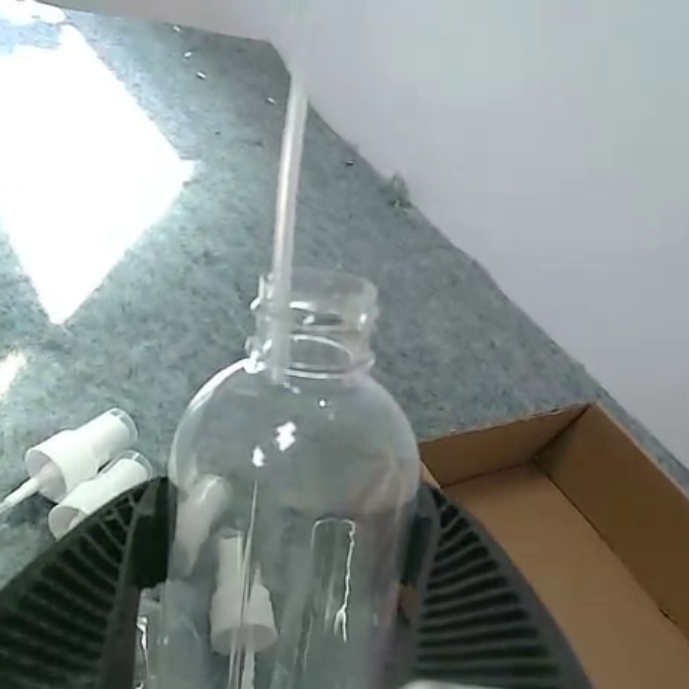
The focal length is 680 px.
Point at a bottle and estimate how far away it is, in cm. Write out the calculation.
Pixel: (296, 466)
Edges: (178, 491), (412, 502)
Size in pixels = √((412 − 178)² + (502 − 491)²) = 234 px
Real size ≈ 4.0 cm
Distance = focal length × real size / size in pixels = 680 × 4.0 / 234 = 11.6 cm
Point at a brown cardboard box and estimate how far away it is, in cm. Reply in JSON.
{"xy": [620, 555], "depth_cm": 33.8}
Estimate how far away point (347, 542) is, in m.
0.113
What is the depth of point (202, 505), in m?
0.116
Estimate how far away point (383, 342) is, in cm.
39.9
